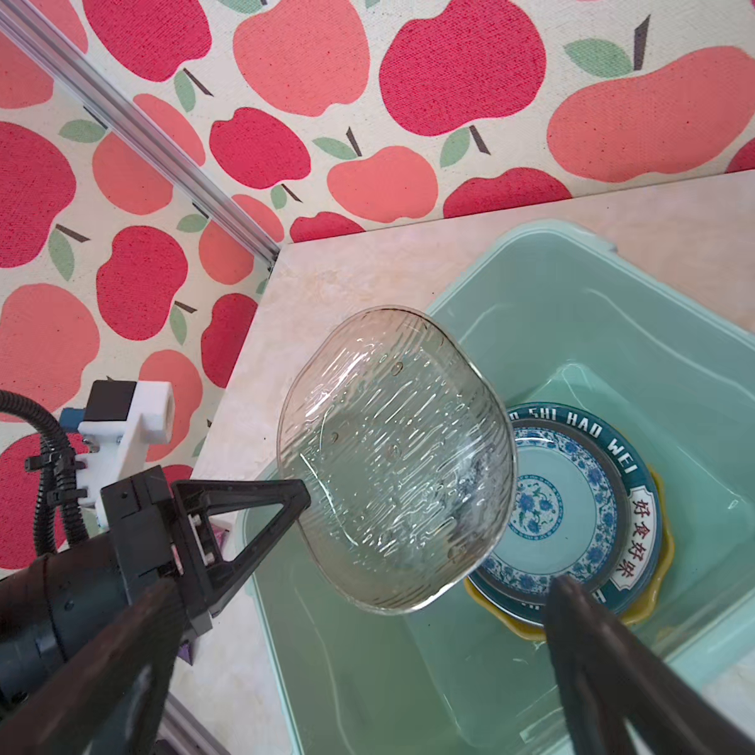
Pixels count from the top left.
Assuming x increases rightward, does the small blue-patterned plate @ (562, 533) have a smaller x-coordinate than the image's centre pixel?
no
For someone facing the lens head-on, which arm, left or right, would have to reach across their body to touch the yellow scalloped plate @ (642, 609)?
right
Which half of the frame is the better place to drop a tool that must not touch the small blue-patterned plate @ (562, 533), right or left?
left
